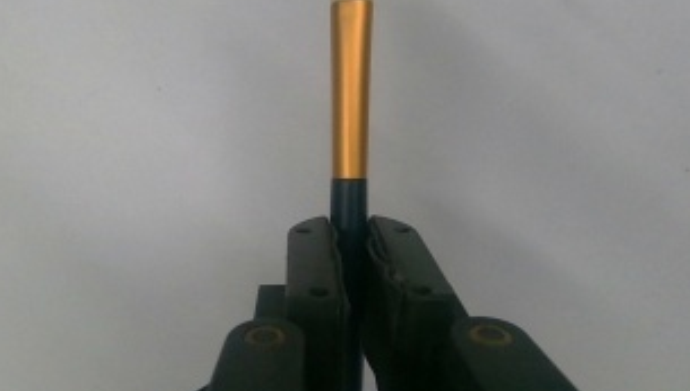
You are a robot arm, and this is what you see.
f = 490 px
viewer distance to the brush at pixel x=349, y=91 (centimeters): 8.2
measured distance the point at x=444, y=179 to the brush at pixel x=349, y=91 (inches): 2.8
